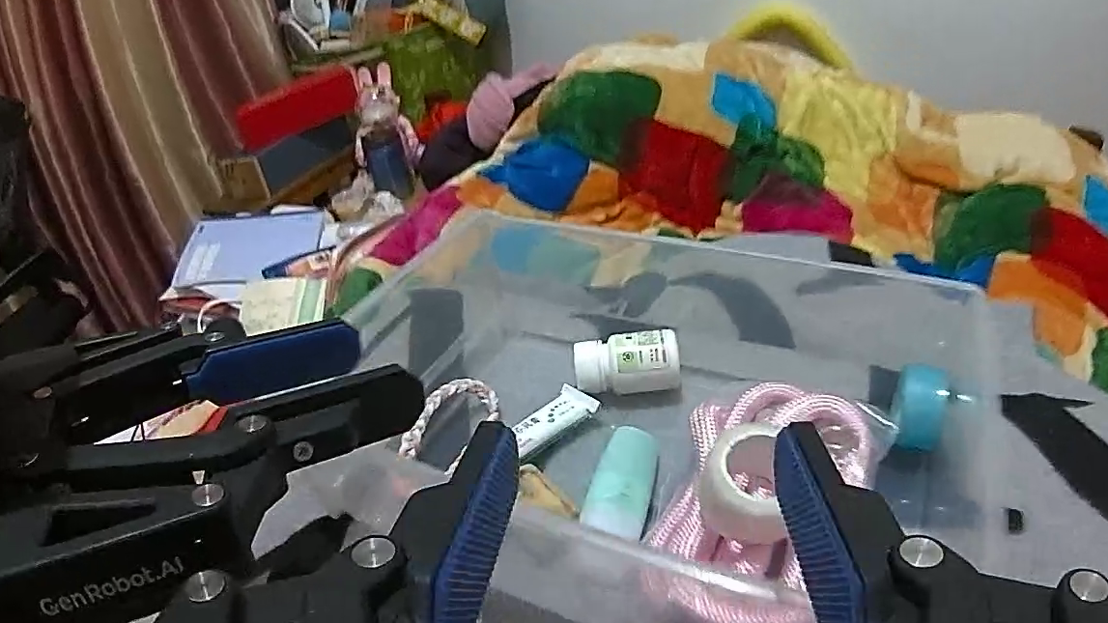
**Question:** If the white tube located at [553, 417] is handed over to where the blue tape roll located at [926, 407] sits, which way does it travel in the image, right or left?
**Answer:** Right.

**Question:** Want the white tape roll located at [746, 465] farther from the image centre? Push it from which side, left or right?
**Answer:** Left.

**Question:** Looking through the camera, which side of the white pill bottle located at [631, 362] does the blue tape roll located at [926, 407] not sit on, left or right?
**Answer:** Left.

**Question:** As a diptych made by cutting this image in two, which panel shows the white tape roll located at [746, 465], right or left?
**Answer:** Right.

